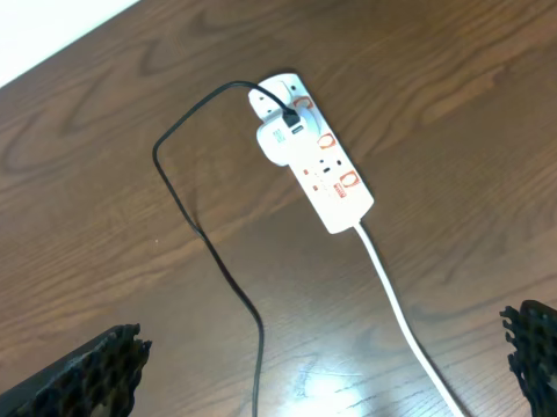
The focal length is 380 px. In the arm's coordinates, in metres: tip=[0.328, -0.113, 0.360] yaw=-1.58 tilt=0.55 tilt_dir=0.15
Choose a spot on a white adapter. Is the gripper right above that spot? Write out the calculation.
White adapter: at (303, 146)
Going straight down, the gripper lands at: (342, 269)
Gap right in the picture ≈ -0.042 m
Gap up in the picture ≈ 0.140 m
Picture right, in the arm's axes = (cos(yaw), sin(yaw)) = (cos(-1.58), sin(-1.58)) = (-0.009, -1.000)
Picture up, in the arm's axes = (-sin(yaw), cos(yaw)) = (1.000, -0.009)
Move = gap right × picture right + gap up × picture up = -0.042 × (-0.009, -1.000) + 0.140 × (1.000, -0.009) = (0.140, 0.041) m
New position = tip + move = (0.328, -0.113) + (0.140, 0.041) = (0.468, -0.072) m
Length of the move = √(0.140² + 0.041²) = 0.146 m
Lined up (within 0.02 m)? 0.146 ≥ 0.02, so no
